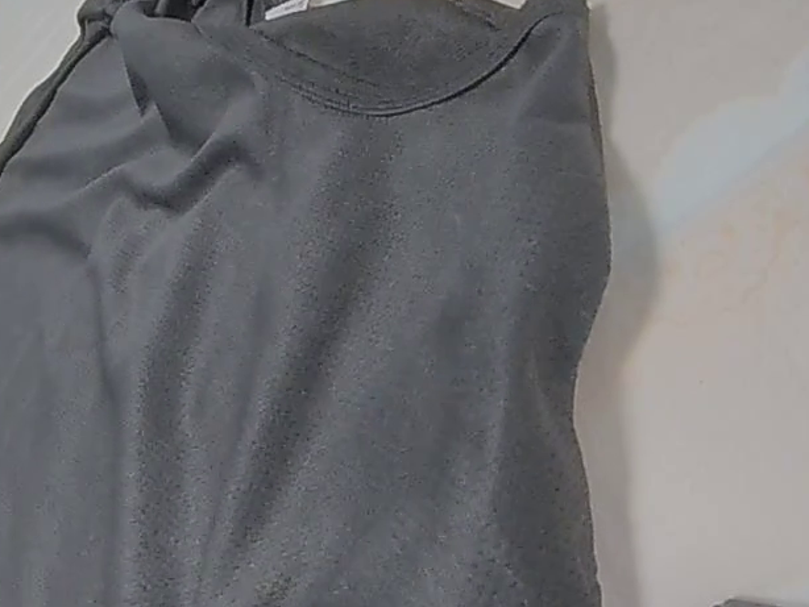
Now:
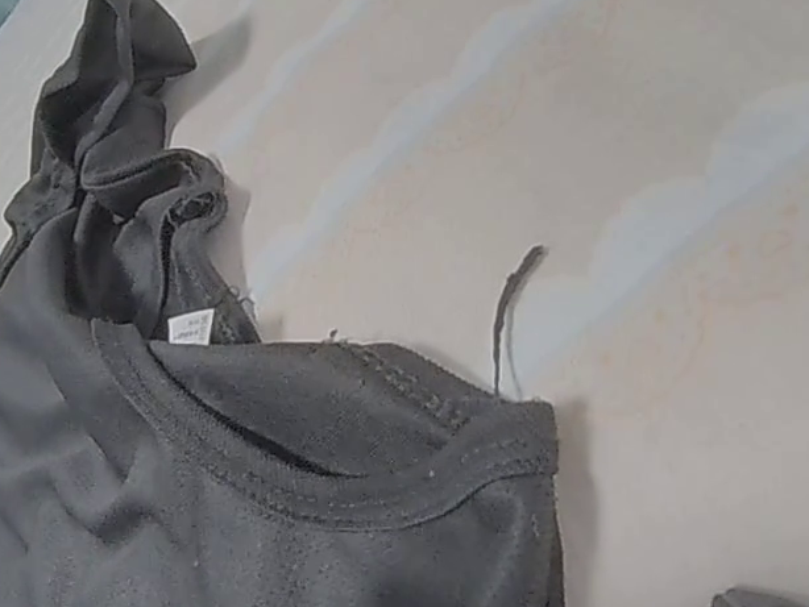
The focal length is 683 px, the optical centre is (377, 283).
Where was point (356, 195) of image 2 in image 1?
out of view
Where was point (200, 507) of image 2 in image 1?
[287, 124]
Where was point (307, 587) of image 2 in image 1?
[379, 158]
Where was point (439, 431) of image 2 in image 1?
[495, 32]
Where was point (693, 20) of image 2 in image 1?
out of view
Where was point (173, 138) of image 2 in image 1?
out of view
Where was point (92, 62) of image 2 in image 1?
out of view
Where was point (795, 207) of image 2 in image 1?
out of view
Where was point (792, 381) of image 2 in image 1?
out of view
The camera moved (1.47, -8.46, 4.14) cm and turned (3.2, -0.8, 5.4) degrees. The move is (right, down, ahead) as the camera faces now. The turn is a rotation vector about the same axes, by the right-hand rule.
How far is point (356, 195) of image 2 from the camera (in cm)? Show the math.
Same point in image 1: out of view, so can't triangulate
Depth: about 18.4 cm
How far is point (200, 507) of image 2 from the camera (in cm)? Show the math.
Same point in image 1: (287, 124)
Lens distortion: too large to triangulate
Depth: about 15.7 cm
